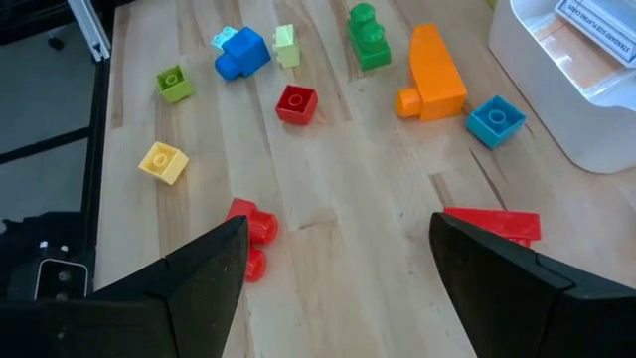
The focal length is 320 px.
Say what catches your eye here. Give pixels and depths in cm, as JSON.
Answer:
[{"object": "orange block", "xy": [434, 70], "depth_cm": 29.4}, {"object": "worktop", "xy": [348, 169], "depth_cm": 30.0}]

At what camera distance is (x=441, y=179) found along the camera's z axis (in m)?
0.281

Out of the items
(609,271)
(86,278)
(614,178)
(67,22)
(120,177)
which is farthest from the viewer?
(67,22)

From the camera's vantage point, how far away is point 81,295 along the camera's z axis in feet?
0.896

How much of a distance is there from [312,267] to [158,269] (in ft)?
0.685

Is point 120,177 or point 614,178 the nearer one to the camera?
point 614,178

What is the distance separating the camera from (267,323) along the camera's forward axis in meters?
0.254

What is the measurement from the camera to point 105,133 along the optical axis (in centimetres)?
37.4

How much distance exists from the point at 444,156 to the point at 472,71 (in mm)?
104

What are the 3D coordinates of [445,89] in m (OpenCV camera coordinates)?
(0.114, -0.078, 0.283)

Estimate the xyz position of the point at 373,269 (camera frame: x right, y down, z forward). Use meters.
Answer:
(0.045, 0.073, 0.258)

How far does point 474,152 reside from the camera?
0.286m

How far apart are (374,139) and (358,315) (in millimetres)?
157

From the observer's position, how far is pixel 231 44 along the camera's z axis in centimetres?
35.7

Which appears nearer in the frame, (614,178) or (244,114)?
(614,178)

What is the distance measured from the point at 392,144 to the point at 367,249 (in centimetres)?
10.1

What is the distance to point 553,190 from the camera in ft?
0.853

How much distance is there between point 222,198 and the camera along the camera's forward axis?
0.309 meters
